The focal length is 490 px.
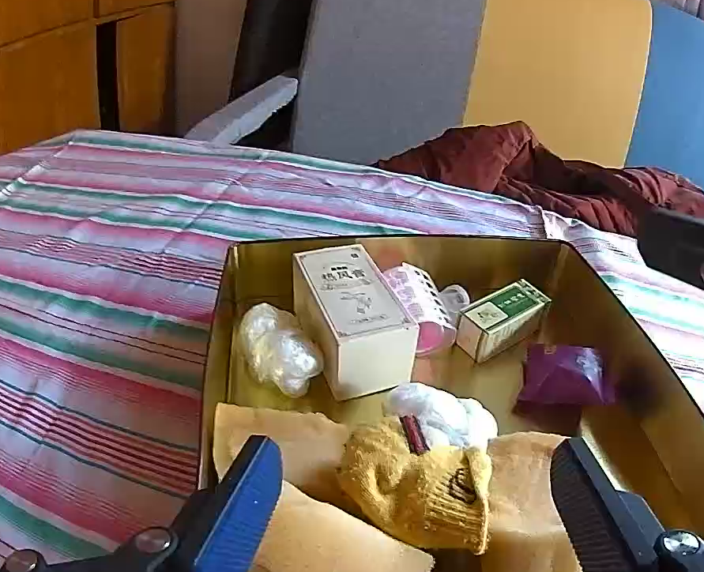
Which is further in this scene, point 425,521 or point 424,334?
point 424,334

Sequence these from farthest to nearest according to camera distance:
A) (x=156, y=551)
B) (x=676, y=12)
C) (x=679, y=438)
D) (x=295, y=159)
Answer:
(x=676, y=12) > (x=295, y=159) > (x=679, y=438) > (x=156, y=551)

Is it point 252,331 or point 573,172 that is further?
point 573,172

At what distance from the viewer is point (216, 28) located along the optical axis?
4.120 feet

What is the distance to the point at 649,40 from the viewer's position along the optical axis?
0.830 meters

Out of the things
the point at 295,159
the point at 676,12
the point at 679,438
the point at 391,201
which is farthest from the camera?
the point at 676,12

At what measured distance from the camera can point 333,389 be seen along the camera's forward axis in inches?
11.55

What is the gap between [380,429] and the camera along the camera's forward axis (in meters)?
0.207

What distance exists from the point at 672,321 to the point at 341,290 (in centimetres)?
32.5

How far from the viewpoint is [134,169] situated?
1.869 feet

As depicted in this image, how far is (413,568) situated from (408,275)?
22.3cm

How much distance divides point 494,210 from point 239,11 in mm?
1105

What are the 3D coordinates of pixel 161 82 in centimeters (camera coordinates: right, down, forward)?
(-57.2, -59.6, 126.5)

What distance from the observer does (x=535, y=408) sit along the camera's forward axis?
30.0cm

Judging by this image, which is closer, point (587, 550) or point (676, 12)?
point (587, 550)

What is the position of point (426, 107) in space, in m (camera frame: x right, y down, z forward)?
(0.152, -0.389, 0.996)

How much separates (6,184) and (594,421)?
73.0 cm

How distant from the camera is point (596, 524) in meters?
0.081

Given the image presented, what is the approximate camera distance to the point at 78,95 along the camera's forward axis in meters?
0.944

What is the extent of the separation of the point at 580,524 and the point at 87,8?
1234mm

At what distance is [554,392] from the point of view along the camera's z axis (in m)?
0.292

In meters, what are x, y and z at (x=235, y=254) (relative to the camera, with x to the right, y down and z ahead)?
(-0.084, -0.023, 0.343)

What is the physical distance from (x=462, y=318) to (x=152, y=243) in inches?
11.53
